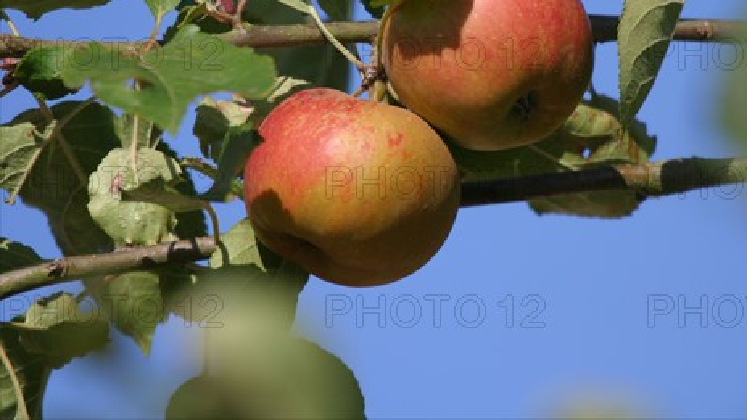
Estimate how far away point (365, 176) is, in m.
1.760
